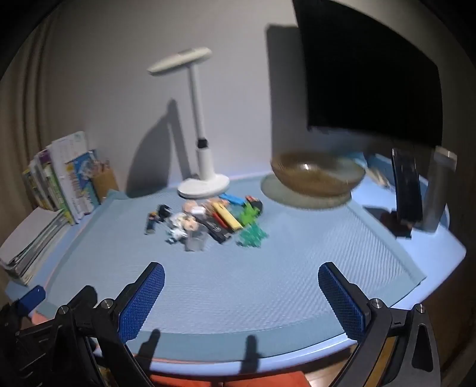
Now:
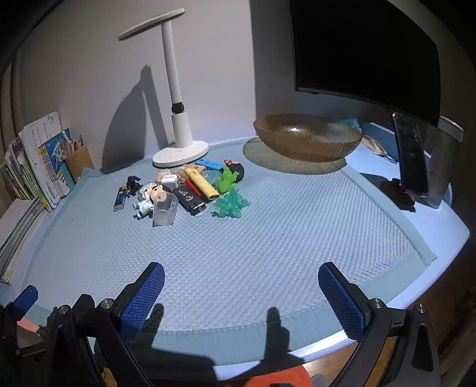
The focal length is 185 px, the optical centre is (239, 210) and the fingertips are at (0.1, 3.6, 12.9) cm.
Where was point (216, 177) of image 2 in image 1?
[239, 211]
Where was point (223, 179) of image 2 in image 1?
[246, 213]
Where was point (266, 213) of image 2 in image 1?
[281, 243]
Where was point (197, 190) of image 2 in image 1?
[223, 222]
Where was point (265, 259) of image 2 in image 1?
[280, 280]
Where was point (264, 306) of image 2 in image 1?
[279, 315]
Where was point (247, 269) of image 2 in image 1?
[265, 287]
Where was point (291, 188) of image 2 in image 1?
[302, 222]
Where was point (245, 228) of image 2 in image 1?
[265, 255]
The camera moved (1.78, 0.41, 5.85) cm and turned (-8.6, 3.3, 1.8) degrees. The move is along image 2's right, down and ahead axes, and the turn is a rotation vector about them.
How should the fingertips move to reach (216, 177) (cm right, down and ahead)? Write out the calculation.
Same point in image 1: (239, 211)
Lens distortion: small
With the camera's turn undone = (239, 211) rotated by (8.6, -3.3, -1.8) degrees = (228, 183)
Shift in x = 228 - 216 = 12 px
Pixels from centre = 228 - 239 = -11 px
Depth = (focal length * move right - pixels from centre * move ahead) / shift = (185 * 1.78 - (-11) * 5.85) / 12 = (329.3 - (-64.35)) / 12 = 393.65 / 12 = 32.8 cm
Right of the camera ~ -4.2 cm
Down from the camera ~ -6.0 cm
Offset = (right, down, depth) - fingertips = (-4.2, -6.0, 32.8) - (0.1, 3.6, 12.9) = (-4.3, -9.6, 19.9) cm
Between the fingers? no
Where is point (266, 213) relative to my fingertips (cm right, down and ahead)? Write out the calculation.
Same point in image 1: (281, 243)
Lens distortion: small
With the camera's turn undone = (281, 243) rotated by (8.6, -3.3, -1.8) degrees = (270, 214)
Shift in x = 270 - 266 = 4 px, too small to triangulate
Depth ~ 26.8 cm
Right of the camera = (x - centre x) * depth / focal length = (266 - 239) * 26.8 / 185 = 3.9 cm
Down from the camera = (y - centre y) * depth / focal length = (213 - 210) * 26.8 / 185 = 0.4 cm
Offset = (right, down, depth) - fingertips = (3.9, 0.4, 26.8) - (0.1, 3.6, 12.9) = (3.8, -3.2, 13.9) cm
Between the fingers? no
